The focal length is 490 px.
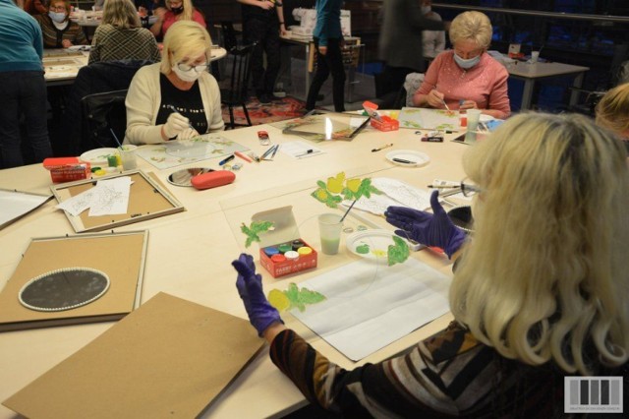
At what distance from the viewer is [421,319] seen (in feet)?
3.58

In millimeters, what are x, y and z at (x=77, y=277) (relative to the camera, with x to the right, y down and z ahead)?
(-579, 167, 1196)

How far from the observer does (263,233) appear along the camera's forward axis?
4.39 feet

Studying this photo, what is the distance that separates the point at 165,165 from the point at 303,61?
230 inches

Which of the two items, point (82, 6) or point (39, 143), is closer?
point (39, 143)

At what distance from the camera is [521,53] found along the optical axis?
4.63 m

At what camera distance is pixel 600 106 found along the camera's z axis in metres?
1.65

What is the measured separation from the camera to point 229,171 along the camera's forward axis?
1.81 metres

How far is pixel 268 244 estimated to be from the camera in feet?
4.32

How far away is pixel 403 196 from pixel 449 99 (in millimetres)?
1371

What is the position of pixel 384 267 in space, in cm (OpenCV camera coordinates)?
(18, 15, 128)

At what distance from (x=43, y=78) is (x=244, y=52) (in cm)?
190

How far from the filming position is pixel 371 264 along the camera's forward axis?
4.24 ft

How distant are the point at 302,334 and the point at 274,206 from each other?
60 centimetres

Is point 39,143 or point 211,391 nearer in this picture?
point 211,391

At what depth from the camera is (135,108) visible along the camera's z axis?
2.21m

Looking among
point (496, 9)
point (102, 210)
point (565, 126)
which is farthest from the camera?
point (496, 9)

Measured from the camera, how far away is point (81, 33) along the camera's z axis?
4.54 m

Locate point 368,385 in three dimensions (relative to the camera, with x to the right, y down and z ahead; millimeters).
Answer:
(90, 294, 821)

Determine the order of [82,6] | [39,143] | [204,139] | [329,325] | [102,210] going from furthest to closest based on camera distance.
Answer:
[82,6]
[39,143]
[204,139]
[102,210]
[329,325]

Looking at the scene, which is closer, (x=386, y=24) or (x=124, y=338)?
(x=124, y=338)

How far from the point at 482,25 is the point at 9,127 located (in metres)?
2.71

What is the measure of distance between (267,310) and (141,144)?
57.0 inches
